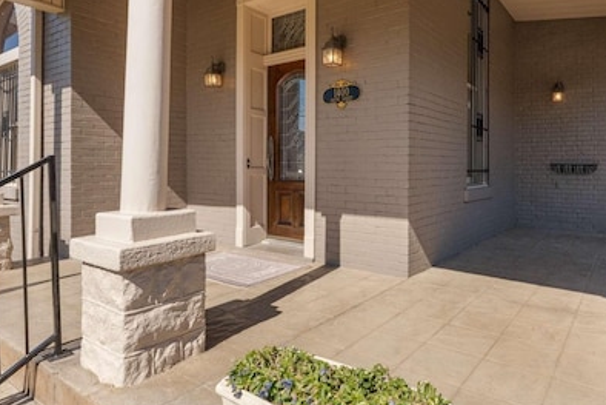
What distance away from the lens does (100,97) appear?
15.6 ft

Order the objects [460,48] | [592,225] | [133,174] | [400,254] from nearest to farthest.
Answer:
[133,174], [400,254], [460,48], [592,225]

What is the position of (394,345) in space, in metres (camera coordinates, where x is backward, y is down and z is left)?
(-2.47, 0.80, -0.53)

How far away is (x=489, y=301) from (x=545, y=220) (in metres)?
4.00

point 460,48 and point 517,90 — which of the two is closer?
point 460,48

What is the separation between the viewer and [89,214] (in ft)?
15.7

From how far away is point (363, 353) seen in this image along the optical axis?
2400 mm

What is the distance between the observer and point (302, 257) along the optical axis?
14.5 ft

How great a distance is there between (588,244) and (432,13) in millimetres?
3505

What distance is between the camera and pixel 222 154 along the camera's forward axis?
16.7 feet

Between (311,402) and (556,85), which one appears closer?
(311,402)

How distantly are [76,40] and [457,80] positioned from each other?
3954 millimetres

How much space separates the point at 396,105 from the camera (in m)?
3.59

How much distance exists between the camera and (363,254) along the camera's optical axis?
3.92 meters

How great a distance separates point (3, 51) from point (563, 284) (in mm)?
7136

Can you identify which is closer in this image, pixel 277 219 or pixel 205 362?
pixel 205 362

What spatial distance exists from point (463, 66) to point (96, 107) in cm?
396

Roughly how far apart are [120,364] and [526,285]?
2951 millimetres

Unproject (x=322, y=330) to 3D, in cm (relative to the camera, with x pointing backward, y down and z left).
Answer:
(-271, 76, -14)

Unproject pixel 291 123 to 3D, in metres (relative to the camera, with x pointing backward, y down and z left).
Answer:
(-4.87, -0.90, 0.10)

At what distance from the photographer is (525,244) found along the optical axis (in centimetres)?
509

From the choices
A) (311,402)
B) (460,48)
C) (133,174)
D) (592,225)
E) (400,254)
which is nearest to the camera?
(311,402)

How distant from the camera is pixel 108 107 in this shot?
481 cm
